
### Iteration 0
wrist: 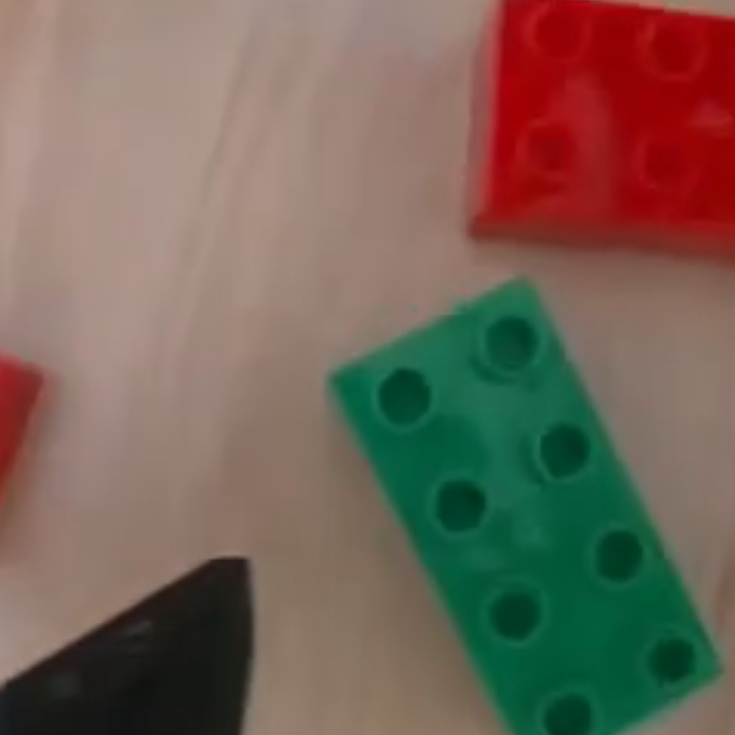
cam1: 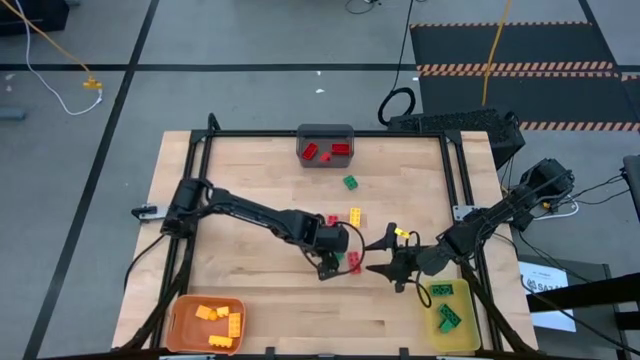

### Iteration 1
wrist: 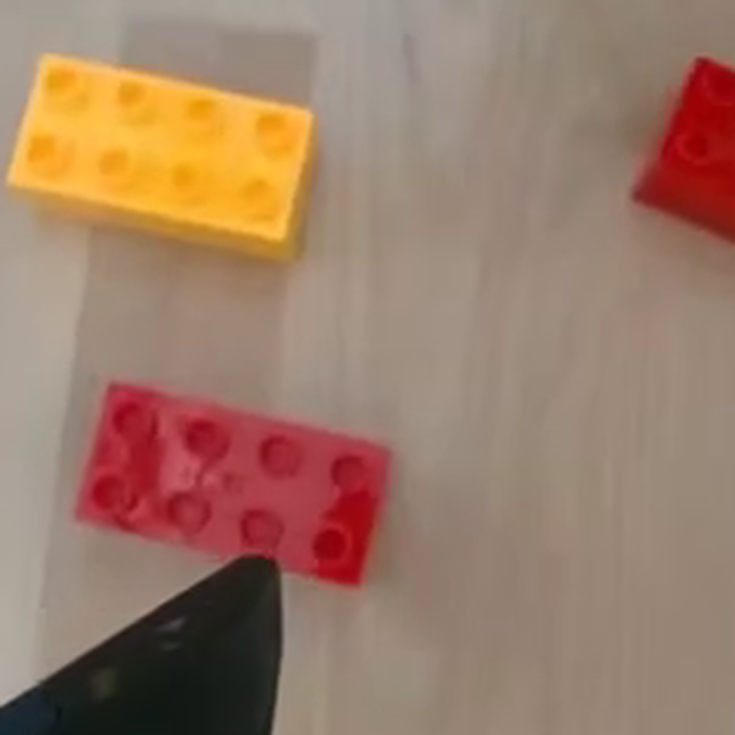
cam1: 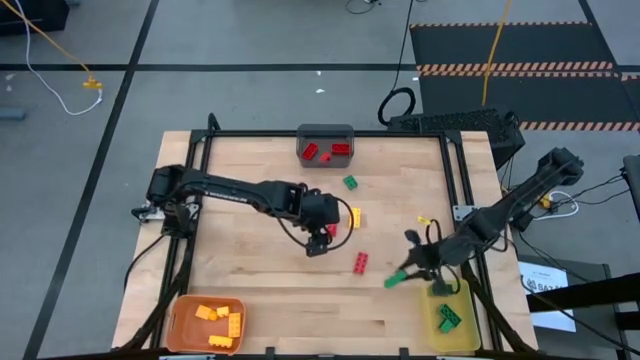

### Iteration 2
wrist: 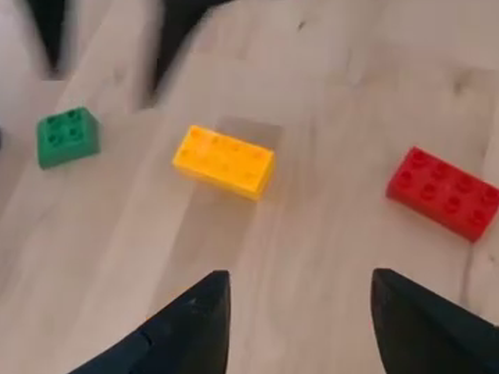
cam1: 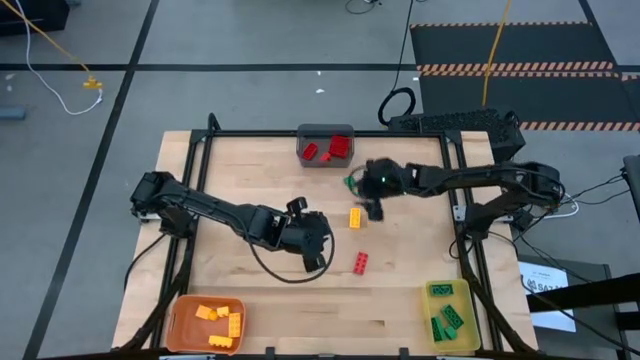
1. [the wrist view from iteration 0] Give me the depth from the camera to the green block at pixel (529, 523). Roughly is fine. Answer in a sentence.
The distance between the lens and the green block at pixel (529, 523) is 5 inches.
